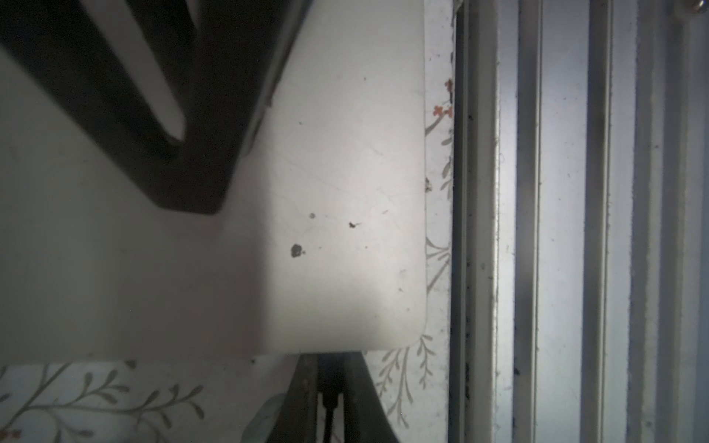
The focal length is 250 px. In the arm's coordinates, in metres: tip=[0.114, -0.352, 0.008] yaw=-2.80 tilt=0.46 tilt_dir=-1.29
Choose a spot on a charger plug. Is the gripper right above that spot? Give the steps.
Charger plug: pixel (331, 377)
Going straight down, the gripper lands at: (338, 350)
Gap right in the picture ≈ -0.003 m
Gap up in the picture ≈ 0.006 m, ignoring height (the point only appears below the landing spot because of the viewpoint)
Picture right, in the arm's axes = (cos(yaw), sin(yaw)) = (cos(-2.80), sin(-2.80)) = (-0.942, -0.335)
Picture up, in the arm's axes = (-sin(yaw), cos(yaw)) = (0.335, -0.942)
Move = gap right × picture right + gap up × picture up = -0.003 × (-0.942, -0.335) + 0.006 × (0.335, -0.942) = (0.005, -0.005) m
Goal = tip + move = (0.114, -0.352) + (0.005, -0.005) = (0.119, -0.357) m
Distance to move = √(0.005² + (-0.005)²) = 0.007 m
Lined up (within 0.02 m)? 0.007 < 0.02, so yes
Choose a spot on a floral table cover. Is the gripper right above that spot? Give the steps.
Floral table cover: pixel (96, 395)
Going straight down, the gripper lands at: (338, 350)
Gap right in the picture ≈ -0.095 m
Gap up in the picture ≈ -0.014 m
Picture right, in the arm's axes = (cos(yaw), sin(yaw)) = (cos(-2.80), sin(-2.80)) = (-0.942, -0.335)
Picture up, in the arm's axes = (-sin(yaw), cos(yaw)) = (0.335, -0.942)
Move = gap right × picture right + gap up × picture up = -0.095 × (-0.942, -0.335) + (-0.014) × (0.335, -0.942) = (0.085, 0.045) m
Goal = tip + move = (0.114, -0.352) + (0.085, 0.045) = (0.199, -0.307) m
Distance to move = √(0.085² + 0.045²) = 0.096 m
Lined up (within 0.02 m)? 0.096 ≥ 0.02, so no
